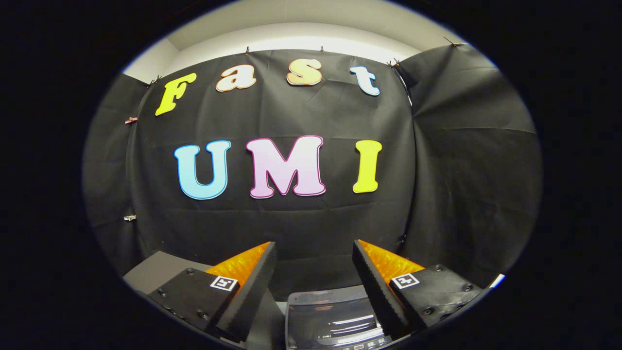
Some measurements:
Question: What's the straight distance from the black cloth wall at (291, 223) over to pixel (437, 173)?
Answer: around 0.892m

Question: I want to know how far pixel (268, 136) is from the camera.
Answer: around 0.692m

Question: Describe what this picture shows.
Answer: A fisheye view shows two dark gripper fingers with orange parts in front of a black cloth backdrop with colourful letters on it.

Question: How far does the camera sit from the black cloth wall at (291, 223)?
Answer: around 0.748m

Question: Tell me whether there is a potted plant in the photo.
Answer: No, there is no potted plant in view.

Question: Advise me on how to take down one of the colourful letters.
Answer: Peel it off gently by the edges.

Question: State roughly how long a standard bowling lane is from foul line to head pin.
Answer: About 18 metres (60 feet).

